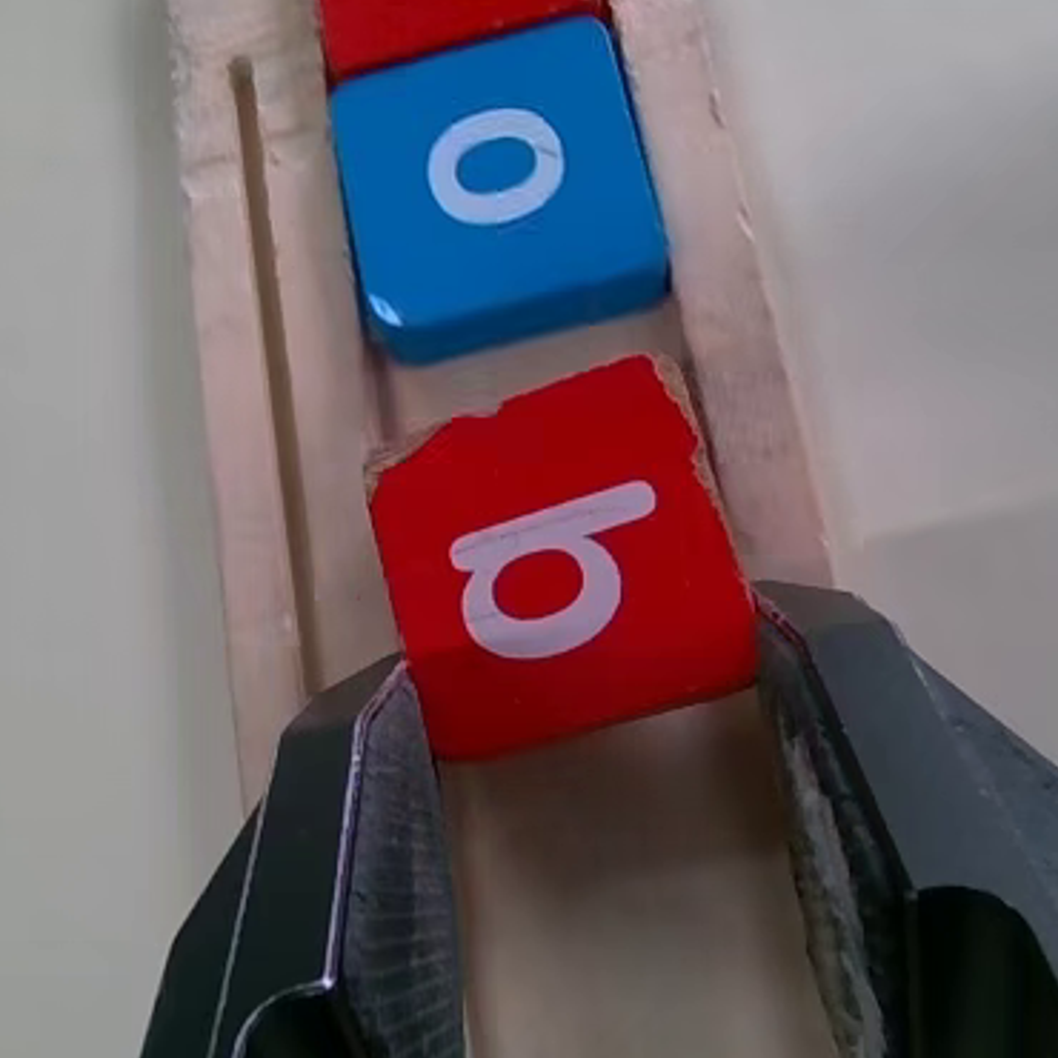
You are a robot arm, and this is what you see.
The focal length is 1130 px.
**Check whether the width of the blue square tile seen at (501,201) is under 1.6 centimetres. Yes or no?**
no

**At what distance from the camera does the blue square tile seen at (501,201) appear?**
0.114 metres

